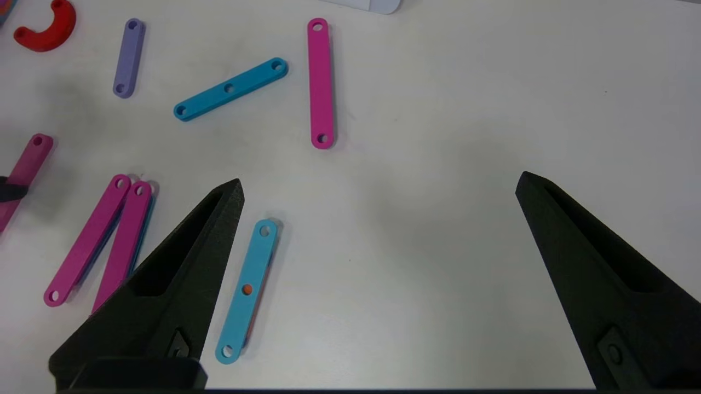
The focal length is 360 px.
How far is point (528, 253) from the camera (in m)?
0.287
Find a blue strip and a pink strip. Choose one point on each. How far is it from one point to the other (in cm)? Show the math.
Blue strip: pixel (266, 73), depth ≈ 33.6 cm
Pink strip: pixel (103, 216), depth ≈ 32.2 cm
Offset in the image plane ≈ 19.9 cm
Depth offset = 33.6 - 32.2 = 1.4 cm
Distance = sqrt(offset in the image plane^2 + depth offset^2) = sqrt(19.9^2 + 1.4^2) = 19.9 cm
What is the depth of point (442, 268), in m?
0.292
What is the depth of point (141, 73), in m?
0.363
